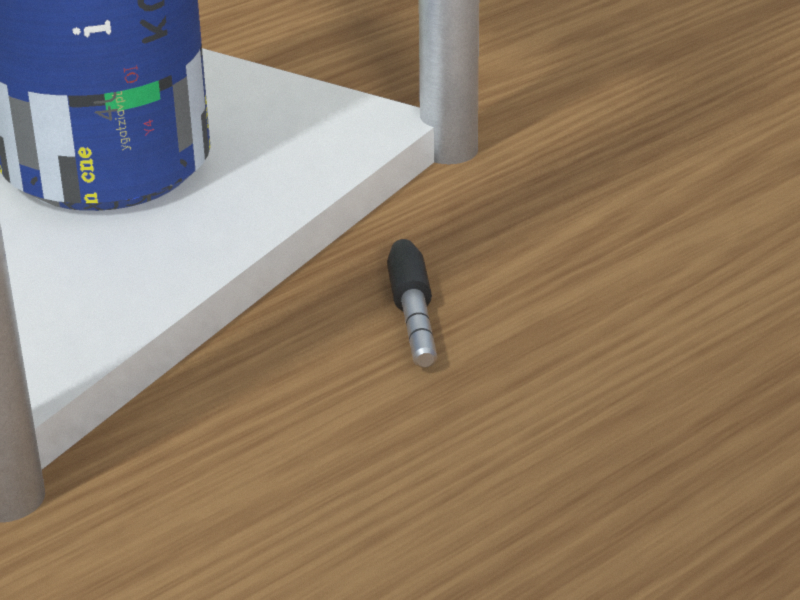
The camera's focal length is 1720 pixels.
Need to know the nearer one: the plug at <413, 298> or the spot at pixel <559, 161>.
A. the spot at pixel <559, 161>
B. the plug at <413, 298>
B

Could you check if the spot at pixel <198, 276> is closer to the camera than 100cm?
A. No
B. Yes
B

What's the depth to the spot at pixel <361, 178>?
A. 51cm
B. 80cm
A

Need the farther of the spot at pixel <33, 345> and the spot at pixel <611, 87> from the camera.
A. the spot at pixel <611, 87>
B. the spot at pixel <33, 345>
A

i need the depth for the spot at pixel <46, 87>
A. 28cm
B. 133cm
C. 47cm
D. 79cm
C

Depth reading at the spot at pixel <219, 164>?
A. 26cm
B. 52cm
B

